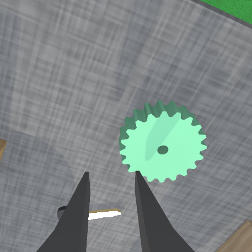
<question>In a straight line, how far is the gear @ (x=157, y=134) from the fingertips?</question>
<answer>3.9 cm</answer>
